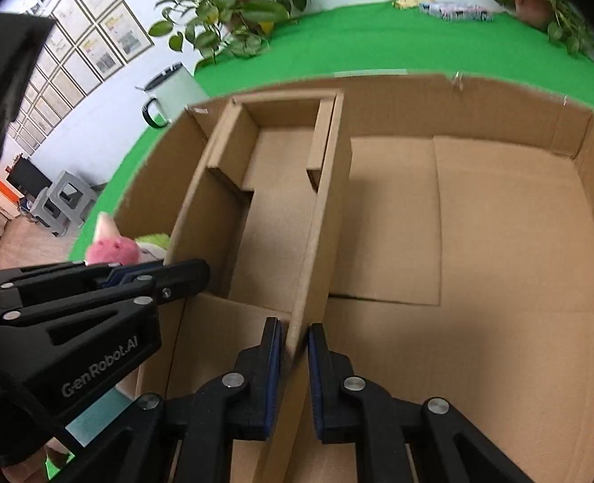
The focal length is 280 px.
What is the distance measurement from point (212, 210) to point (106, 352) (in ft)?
0.382

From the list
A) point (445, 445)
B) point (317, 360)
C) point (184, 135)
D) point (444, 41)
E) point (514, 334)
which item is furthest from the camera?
point (444, 41)

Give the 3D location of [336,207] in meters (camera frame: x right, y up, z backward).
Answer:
(0.021, 0.018, -0.146)

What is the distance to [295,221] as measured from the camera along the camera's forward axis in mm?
163

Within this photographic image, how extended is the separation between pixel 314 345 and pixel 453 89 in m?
0.211

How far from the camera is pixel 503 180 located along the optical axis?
172mm

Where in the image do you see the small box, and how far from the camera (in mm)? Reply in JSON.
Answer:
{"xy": [273, 215], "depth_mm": 169}

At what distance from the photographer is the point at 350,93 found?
0.675 ft

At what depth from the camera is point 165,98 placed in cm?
33.9

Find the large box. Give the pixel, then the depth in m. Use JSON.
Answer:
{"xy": [493, 232], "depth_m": 0.158}

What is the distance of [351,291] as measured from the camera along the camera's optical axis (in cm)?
17.4

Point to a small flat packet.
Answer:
(455, 11)

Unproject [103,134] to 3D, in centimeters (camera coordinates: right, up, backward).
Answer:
(-125.9, 72.4, -137.7)

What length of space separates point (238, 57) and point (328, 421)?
28.76 inches

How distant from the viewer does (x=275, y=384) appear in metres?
0.081

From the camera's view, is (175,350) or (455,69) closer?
(175,350)

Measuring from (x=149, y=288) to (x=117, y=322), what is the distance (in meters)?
0.031

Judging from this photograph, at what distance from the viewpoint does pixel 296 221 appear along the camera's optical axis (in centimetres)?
16.3

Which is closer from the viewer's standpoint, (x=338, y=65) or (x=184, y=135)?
(x=184, y=135)

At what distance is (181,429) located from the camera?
0.059 meters
